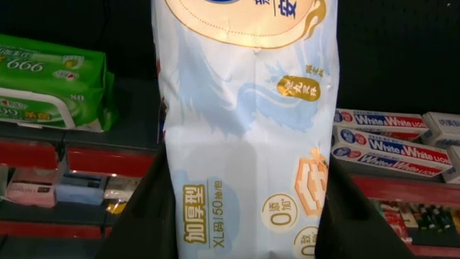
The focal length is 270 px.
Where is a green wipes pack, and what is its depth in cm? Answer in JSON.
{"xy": [35, 84], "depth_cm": 30.5}
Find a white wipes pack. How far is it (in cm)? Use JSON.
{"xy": [247, 65], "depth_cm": 8.0}
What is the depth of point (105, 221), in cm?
73.6
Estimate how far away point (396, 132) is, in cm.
48.4
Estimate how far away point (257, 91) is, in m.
0.08
